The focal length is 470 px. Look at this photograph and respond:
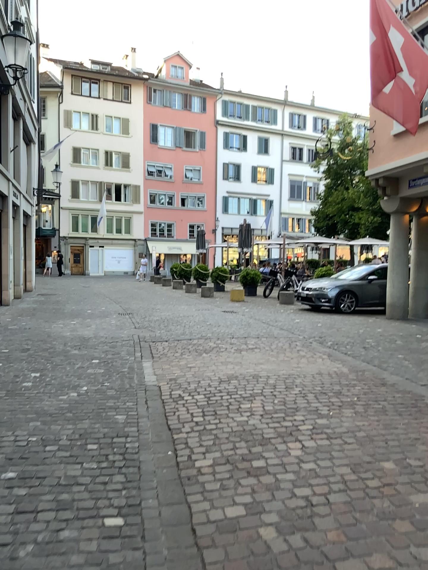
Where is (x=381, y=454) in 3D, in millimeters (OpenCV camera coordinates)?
(1135, 1187, 3203)

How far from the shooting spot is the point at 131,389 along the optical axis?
483cm

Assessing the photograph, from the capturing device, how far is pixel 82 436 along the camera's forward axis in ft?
11.7

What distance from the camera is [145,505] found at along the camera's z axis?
8.50 feet

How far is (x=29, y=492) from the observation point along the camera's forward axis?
2.70 meters

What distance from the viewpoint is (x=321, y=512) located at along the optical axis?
8.10 ft

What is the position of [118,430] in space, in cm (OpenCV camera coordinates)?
(-75, 119, 373)

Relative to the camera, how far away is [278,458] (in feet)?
10.3

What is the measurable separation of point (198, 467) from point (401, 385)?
2793mm

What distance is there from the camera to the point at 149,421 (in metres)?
3.95

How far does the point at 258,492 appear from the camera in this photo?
2705 millimetres

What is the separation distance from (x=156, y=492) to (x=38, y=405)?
196 cm

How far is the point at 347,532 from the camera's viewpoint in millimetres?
2283

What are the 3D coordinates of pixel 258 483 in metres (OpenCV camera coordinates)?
(0.27, 1.21, 2.81)
